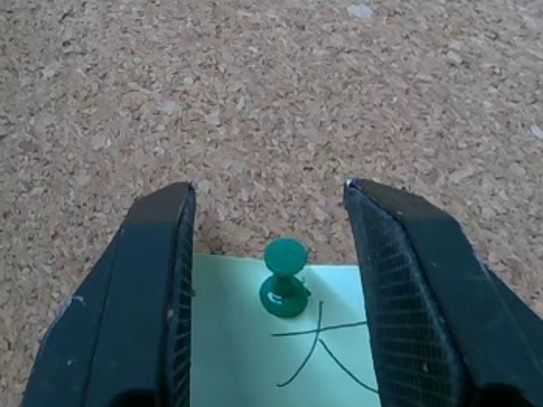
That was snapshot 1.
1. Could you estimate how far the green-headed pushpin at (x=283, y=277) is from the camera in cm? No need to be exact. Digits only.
10
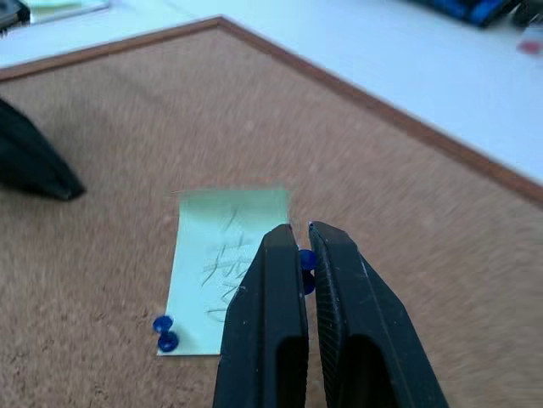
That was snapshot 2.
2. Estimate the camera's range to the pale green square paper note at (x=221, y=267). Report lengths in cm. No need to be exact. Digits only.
14
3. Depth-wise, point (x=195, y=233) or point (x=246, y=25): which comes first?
point (x=195, y=233)
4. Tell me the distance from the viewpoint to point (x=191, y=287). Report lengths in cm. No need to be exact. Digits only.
14
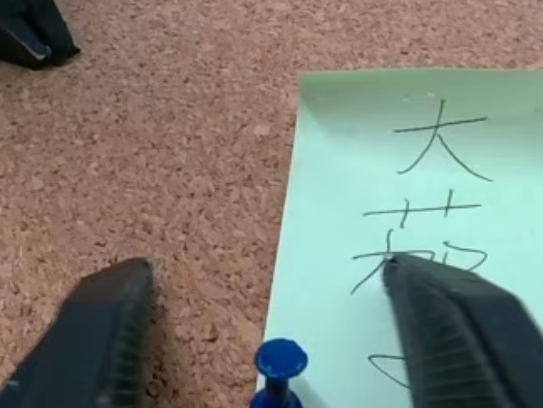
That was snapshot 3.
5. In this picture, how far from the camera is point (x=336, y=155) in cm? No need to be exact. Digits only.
13
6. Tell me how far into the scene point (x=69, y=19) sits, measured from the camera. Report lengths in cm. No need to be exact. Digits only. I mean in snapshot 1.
14
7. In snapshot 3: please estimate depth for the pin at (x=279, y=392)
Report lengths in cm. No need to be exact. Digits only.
9
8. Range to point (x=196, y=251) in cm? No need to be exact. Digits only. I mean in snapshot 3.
11
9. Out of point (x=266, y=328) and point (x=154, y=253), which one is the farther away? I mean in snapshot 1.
point (x=266, y=328)
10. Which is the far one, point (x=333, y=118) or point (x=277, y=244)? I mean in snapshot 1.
point (x=333, y=118)
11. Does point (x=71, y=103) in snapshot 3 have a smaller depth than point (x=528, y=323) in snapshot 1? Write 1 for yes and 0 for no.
0
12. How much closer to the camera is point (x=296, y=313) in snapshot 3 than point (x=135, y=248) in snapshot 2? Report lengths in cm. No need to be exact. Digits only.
4
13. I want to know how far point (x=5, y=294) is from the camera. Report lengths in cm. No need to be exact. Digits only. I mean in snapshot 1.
10
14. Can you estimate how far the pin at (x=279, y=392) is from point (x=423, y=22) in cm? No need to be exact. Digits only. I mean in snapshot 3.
11
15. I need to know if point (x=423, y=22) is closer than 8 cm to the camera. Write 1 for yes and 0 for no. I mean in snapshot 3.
0
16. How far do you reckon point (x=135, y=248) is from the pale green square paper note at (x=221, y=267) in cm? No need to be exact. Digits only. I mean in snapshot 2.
4
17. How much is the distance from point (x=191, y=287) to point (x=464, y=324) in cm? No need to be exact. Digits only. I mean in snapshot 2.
11
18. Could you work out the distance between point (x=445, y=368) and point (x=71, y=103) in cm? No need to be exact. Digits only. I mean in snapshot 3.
9
